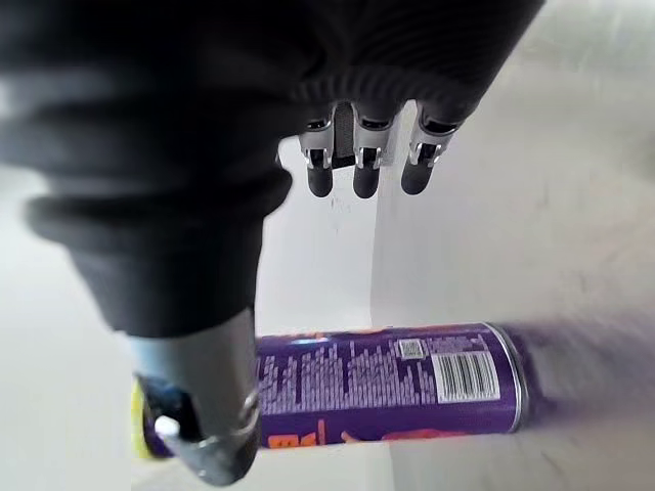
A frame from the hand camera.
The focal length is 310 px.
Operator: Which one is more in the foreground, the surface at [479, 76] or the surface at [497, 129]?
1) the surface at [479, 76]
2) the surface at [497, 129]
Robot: 1) the surface at [479, 76]
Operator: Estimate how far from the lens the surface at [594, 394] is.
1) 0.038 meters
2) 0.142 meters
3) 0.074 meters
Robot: 2) 0.142 meters
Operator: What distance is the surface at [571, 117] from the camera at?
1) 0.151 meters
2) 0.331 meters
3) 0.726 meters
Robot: 1) 0.151 meters
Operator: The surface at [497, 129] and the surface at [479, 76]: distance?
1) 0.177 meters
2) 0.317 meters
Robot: 1) 0.177 meters
